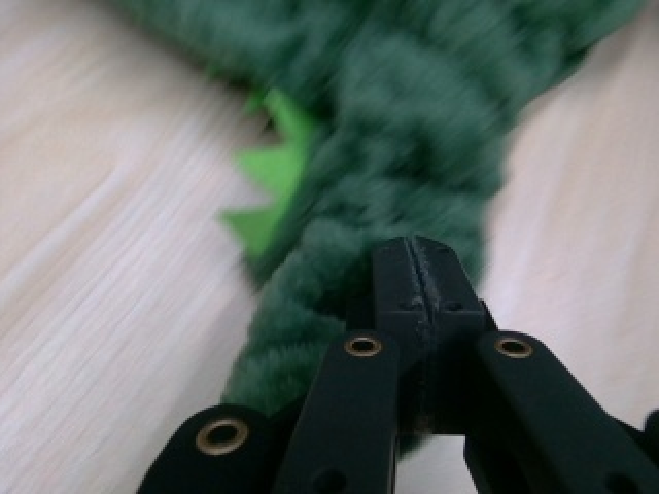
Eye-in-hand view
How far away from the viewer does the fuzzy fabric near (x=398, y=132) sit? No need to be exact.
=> About 4 in
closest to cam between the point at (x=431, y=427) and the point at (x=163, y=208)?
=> The point at (x=431, y=427)
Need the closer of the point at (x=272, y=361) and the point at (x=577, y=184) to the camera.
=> The point at (x=272, y=361)
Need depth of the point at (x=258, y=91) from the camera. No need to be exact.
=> About 6 in
